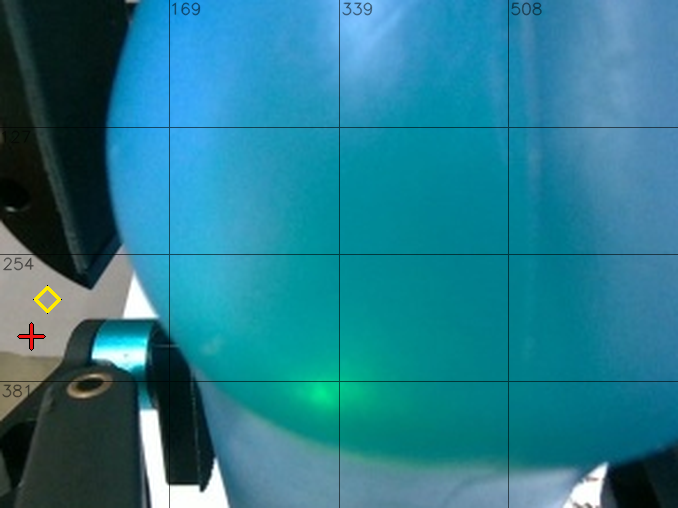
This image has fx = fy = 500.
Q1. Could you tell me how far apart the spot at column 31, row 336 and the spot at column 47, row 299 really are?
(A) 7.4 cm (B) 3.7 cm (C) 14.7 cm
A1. (A)

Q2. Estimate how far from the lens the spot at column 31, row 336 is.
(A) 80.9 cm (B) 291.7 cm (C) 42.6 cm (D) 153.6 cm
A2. (A)

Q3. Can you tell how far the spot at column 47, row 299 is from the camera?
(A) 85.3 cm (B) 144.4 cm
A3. (A)

